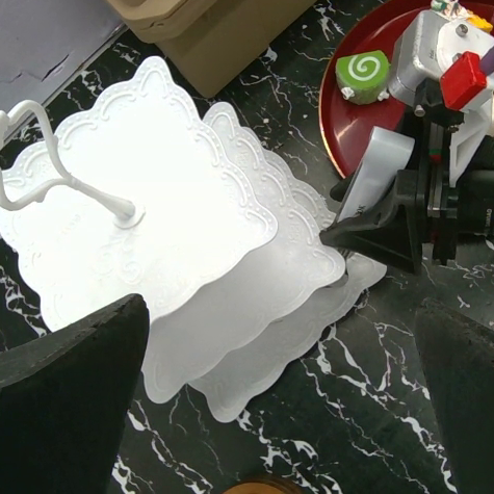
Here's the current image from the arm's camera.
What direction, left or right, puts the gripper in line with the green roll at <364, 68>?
right

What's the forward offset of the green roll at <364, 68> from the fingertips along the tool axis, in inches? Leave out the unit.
15.7

